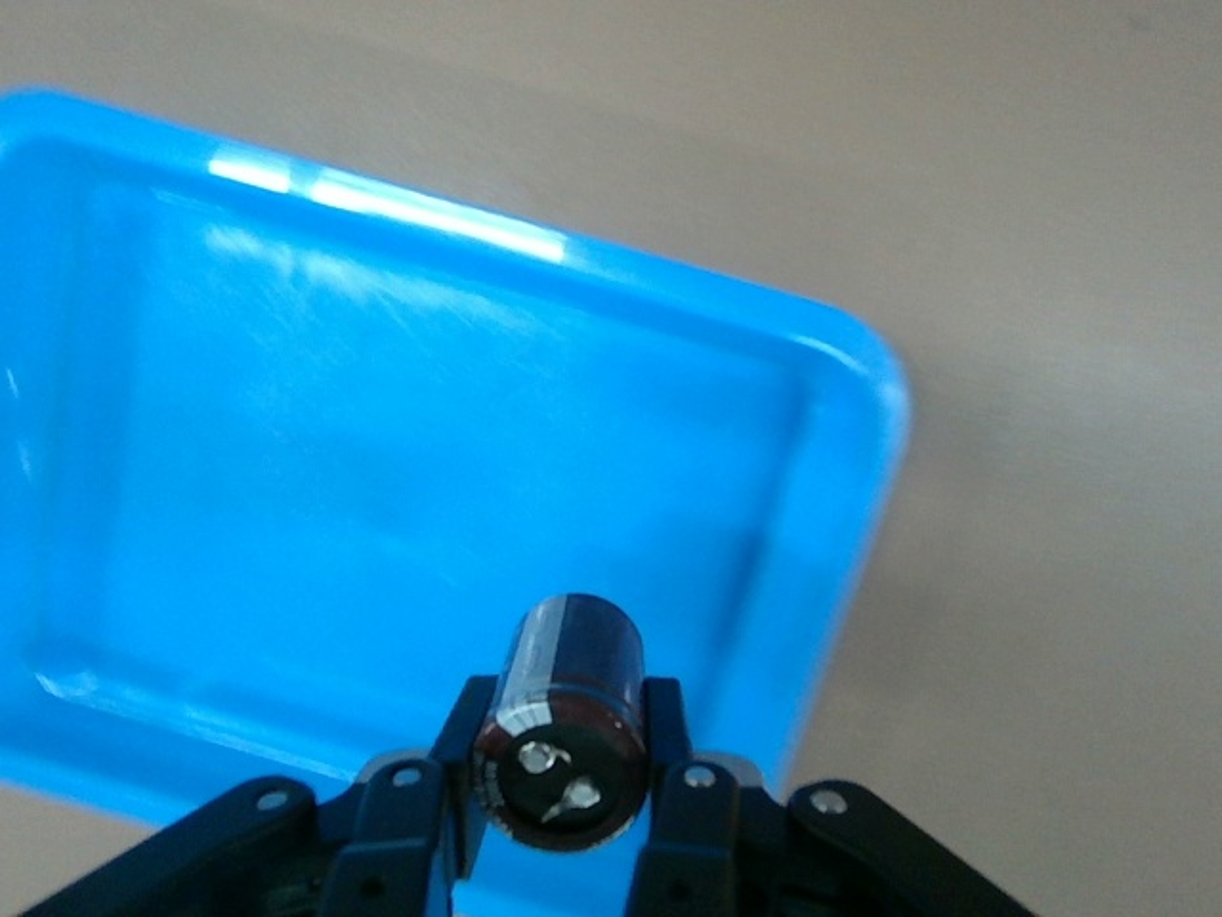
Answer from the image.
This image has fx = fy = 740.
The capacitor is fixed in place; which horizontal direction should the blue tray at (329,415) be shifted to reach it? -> right
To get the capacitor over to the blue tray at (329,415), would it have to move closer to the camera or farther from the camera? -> farther
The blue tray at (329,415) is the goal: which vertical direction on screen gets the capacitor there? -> up
